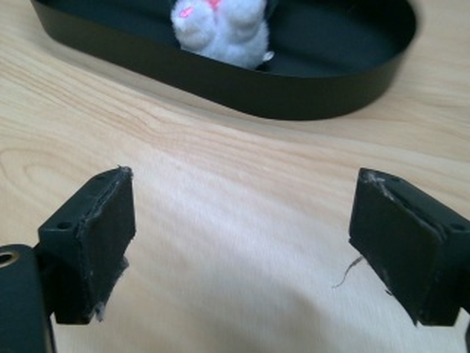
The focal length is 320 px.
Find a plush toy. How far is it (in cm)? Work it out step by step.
Pixel: (222, 25)
Edges: (175, 34), (268, 34)
Size in pixels = 268 - 175 = 93 px
Real size ~ 5.7 cm
Distance = focal length * real size / size in pixels = 320 * 5.7 / 93 = 19.6 cm
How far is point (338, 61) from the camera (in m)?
0.214
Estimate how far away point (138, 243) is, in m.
0.140
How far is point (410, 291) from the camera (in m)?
0.073
